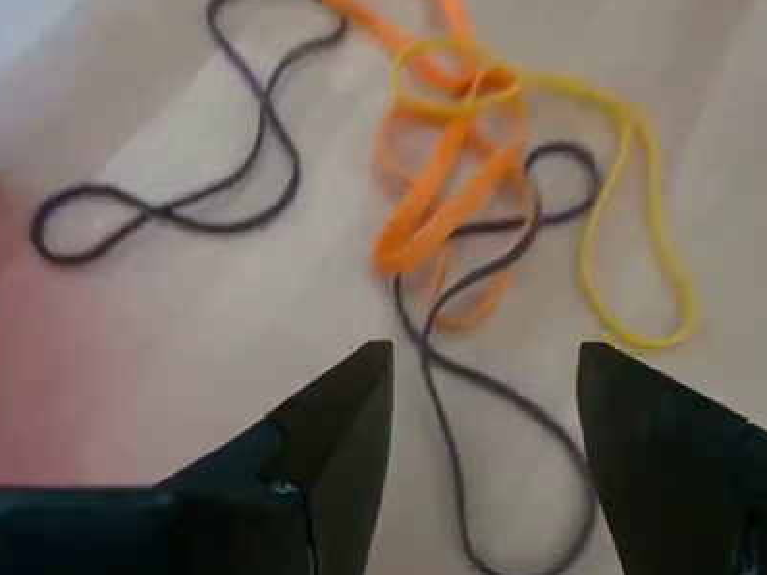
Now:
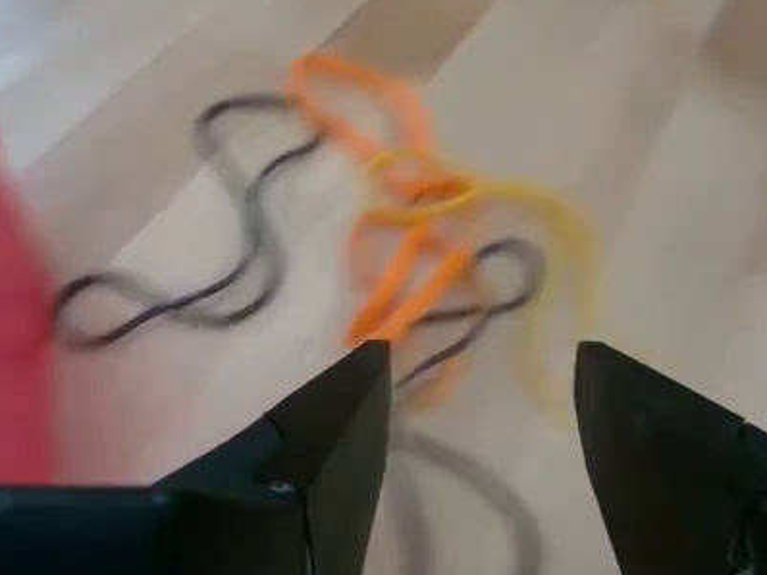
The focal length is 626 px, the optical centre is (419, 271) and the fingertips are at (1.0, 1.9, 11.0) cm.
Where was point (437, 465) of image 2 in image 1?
[483, 390]
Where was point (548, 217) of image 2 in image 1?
[610, 113]
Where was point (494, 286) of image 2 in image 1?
[545, 194]
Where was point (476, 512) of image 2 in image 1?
[530, 437]
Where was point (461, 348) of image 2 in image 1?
[508, 262]
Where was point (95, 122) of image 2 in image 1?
[85, 14]
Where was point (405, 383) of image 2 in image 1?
[444, 299]
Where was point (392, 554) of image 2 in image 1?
[429, 490]
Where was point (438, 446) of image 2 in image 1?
[481, 373]
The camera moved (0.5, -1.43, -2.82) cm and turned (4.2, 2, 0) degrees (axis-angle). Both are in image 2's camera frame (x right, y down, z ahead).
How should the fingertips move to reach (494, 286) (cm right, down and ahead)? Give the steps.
Match in image 1: (545, 194)
Lens distortion: small
Without the rotation = (545, 194) rotated by (-4.2, -2, 0) degrees = (522, 241)
Disparity in y = 241 − 286 = -45 px
Pixels from centre = 241 − 271 = -30 px
Depth = (focal length × move down − pixels from centre × move ahead) / disparity = (626 × (-1.43) − (-30) × (-2.82)) / (-45) = (-895.18 − 84.6) / (-45) = -979.78 / (-45) = 21.8 cm
Right of the camera = (x − centre x) × depth / focal length = (494 − 419) × 21.8 / 626 = 2.6 cm
Down from the camera = (y − centre y) × depth / focal length = (286 − 271) × 21.8 / 626 = 0.5 cm
Offset = (right, down, depth) − fingertips = (2.6, 0.5, 21.8) − (1.0, 1.9, 11.0) = (1.6, -1.4, 10.8) cm
Would the fingertips close on that exact spot? no
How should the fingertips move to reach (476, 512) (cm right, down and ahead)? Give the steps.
Match in image 1: (530, 437)
Lens distortion: small
Without the rotation = (530, 437) rotated by (-4.2, -2, 0) degrees = (510, 486)
Disparity in x = 510 − 476 = 34 px
Pixels from centre = 510 − 419 = 91 px
Depth = (focal length × move right − pixels from centre × move ahead) / disparity = (626 × 0.5 − 91 × (-2.82)) / 34 = (313 − (-256.62)) / 34 = 569.62 / 34 = 16.8 cm
Right of the camera = (x − centre x) × depth / focal length = (476 − 419) × 16.8 / 626 = 1.5 cm
Down from the camera = (y − centre y) × depth / focal length = (512 − 271) × 16.8 / 626 = 6.5 cm
Offset = (right, down, depth) − fingertips = (1.5, 6.5, 16.8) − (1.0, 1.9, 11.0) = (0.5, 4.6, 5.8) cm
Would the fingertips close on that exact spot? no
